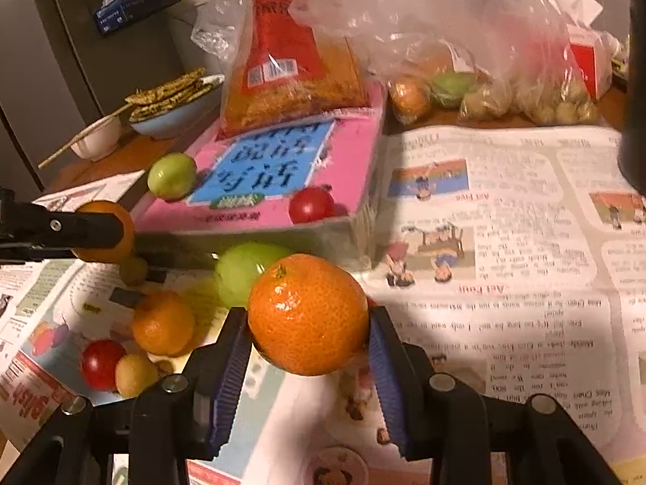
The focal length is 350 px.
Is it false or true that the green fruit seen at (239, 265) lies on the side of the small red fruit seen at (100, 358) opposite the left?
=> true
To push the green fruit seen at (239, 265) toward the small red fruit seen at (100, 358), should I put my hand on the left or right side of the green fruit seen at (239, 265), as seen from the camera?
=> right
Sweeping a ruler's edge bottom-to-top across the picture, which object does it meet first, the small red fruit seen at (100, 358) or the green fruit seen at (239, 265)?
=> the small red fruit
